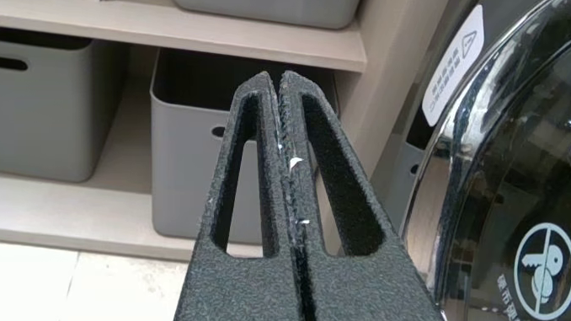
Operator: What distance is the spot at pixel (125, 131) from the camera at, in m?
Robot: Close to 0.994 m.
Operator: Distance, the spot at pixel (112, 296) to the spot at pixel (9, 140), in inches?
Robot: I get 11.6 in.
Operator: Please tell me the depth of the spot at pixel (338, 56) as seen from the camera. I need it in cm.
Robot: That's 63.4 cm.
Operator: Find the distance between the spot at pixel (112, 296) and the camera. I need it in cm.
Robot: Maybe 81.8 cm.
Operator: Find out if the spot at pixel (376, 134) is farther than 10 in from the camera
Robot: Yes.
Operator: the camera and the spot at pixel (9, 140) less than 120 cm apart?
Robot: Yes.
